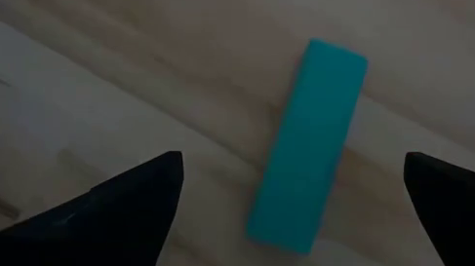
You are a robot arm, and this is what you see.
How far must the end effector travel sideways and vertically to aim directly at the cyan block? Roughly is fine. 5 millimeters to the right, then 3 millimeters up.
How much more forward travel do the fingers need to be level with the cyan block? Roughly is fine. 8 millimeters.
